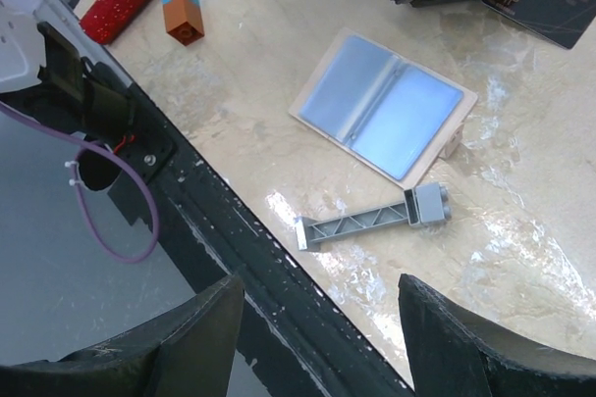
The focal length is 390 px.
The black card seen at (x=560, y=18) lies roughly 327 mm from the fingertips.
